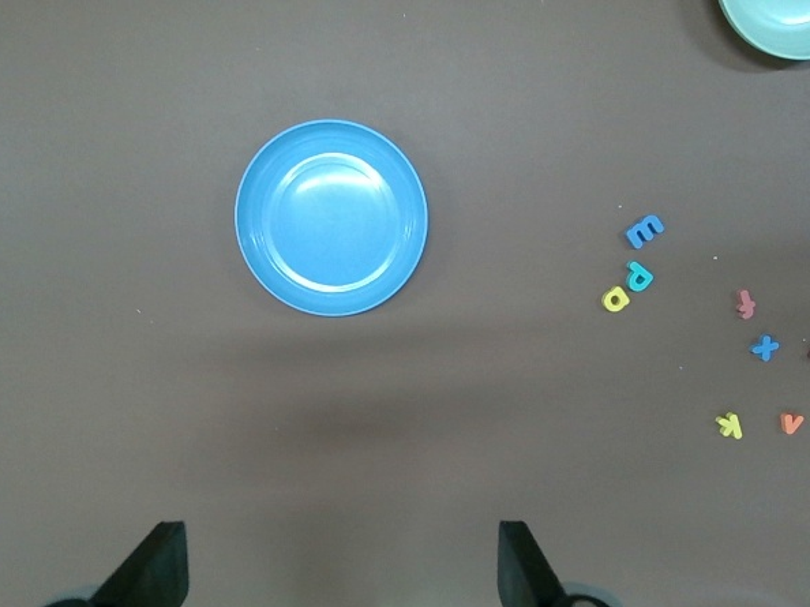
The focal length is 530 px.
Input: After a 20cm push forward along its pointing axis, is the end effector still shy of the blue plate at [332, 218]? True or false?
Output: True
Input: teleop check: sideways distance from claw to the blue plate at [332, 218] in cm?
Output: Left: 3.8cm
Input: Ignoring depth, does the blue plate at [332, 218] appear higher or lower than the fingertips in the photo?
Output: Higher
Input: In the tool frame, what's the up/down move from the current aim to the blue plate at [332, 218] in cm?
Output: Up: 14.7cm
